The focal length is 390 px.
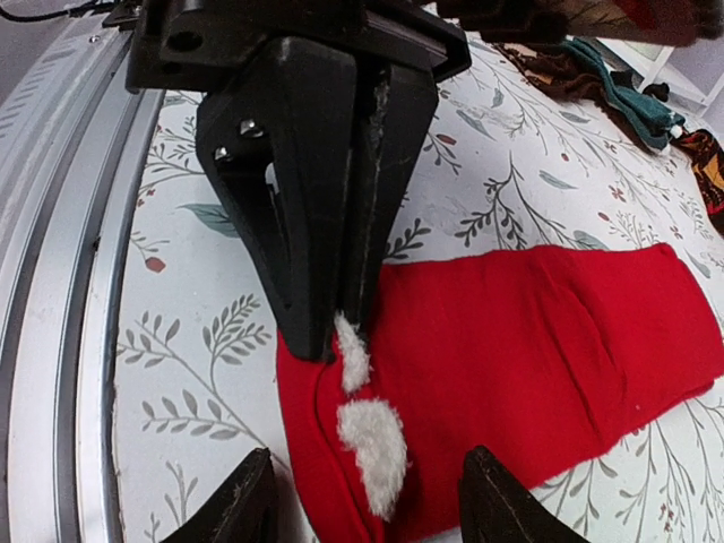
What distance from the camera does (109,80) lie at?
0.189 meters

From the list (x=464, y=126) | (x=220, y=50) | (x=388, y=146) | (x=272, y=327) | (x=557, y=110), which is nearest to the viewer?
(x=220, y=50)

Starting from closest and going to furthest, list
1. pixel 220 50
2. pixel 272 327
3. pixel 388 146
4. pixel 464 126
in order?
pixel 220 50
pixel 388 146
pixel 272 327
pixel 464 126

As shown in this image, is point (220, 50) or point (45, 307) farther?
point (45, 307)

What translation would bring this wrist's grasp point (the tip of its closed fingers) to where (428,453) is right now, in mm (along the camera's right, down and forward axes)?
(17, -1, 6)

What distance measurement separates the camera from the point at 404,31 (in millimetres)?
98

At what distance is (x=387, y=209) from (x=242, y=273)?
0.061 meters

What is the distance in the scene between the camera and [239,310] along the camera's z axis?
123 mm

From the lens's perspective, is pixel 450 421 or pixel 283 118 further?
pixel 450 421

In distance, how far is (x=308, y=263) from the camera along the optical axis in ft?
0.296

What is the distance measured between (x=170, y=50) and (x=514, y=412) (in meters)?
0.135

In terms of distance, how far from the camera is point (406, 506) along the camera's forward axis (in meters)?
0.091

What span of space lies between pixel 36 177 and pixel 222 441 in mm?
157

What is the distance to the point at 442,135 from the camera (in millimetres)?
200

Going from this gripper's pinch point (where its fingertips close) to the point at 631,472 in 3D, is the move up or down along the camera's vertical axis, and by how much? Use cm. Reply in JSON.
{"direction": "down", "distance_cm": 2.5}

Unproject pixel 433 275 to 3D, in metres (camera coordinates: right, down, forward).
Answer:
(0.025, 0.002, 0.135)

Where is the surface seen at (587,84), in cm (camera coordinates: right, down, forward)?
(18.8, -15.5, 26.1)

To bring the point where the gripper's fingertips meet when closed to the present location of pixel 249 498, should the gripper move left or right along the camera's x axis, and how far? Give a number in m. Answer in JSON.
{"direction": "left", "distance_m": 0.027}

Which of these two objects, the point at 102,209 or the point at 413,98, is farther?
the point at 102,209

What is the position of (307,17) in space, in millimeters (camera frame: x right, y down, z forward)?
(-12, -54, 71)

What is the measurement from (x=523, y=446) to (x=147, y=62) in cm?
15.3

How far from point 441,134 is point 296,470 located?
0.178m

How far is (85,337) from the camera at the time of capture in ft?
0.347

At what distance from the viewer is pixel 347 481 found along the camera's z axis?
0.279 ft

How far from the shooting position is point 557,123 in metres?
0.240

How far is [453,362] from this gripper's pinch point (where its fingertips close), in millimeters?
42

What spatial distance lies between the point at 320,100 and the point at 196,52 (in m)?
0.031
